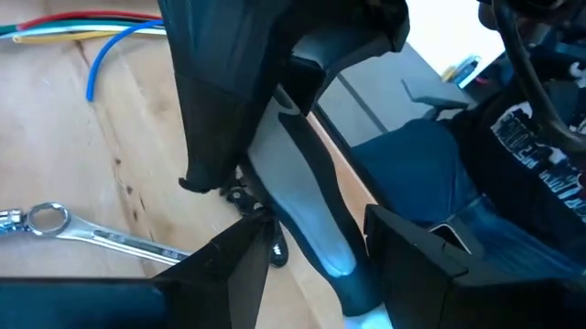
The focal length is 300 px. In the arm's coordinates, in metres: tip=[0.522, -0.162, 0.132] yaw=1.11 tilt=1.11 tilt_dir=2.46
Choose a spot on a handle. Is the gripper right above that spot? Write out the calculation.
Handle: at (320, 228)
Going straight down, the gripper lands at: (322, 218)
Offset right in the image ~ -0.005 m
Offset up in the image ~ -0.009 m
Image right, in the arm's axes = (cos(yaw), sin(yaw)) = (cos(1.11), sin(1.11)) = (0.445, 0.896)
Image up, in the arm's axes = (-sin(yaw), cos(yaw)) = (-0.896, 0.445)
Move = offset right * image right + offset up * image up = -0.005 * (0.445, 0.896) + (-0.009) * (-0.896, 0.445) = (0.006, -0.008) m
Target = tip + move = (0.522, -0.162) + (0.006, -0.008) = (0.528, -0.170) m
Distance to move = sqrt(0.006**2 + (-0.008)**2) = 0.010 m
Lined up (within 0.02 m)? 0.010 < 0.02, so yes
